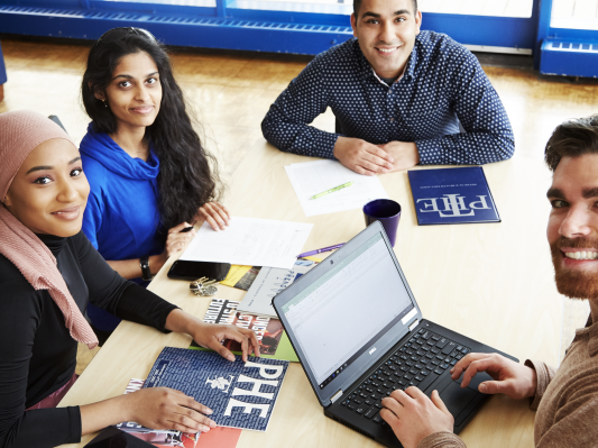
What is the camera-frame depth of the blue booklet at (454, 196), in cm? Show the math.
Edge pixels: (412, 198), (491, 194)
Real span parallel to the image plane ≈ 22.5 cm
Apparent span = √((491 − 412)² + (198 − 194)²) = 79 px
Focal length ≈ 690 px
Depth = focal length × real span ÷ apparent span = 690 × 22.5 ÷ 79 = 196.5 cm
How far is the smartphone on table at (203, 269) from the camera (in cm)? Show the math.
Edge pixels: (169, 269), (228, 273)
Real span parallel to the image plane ≈ 14.7 cm
Apparent span = √((228 − 169)² + (273 − 269)²) = 59 px
Depth = focal length × real span ÷ apparent span = 690 × 14.7 ÷ 59 = 171.9 cm
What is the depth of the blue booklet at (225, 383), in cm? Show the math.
Edge pixels: (145, 380), (277, 396)
Real span parallel to the image plane ≈ 26.9 cm
Apparent span = √((277 − 145)² + (396 − 380)²) = 133 px
Depth = focal length × real span ÷ apparent span = 690 × 26.9 ÷ 133 = 139.6 cm
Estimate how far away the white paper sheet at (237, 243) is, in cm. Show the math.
Edge pixels: (178, 259), (312, 224)
Real span parallel to the image plane ≈ 36.3 cm
Apparent span = √((312 − 178)² + (259 − 224)²) = 138 px
Depth = focal length × real span ÷ apparent span = 690 × 36.3 ÷ 138 = 181.5 cm
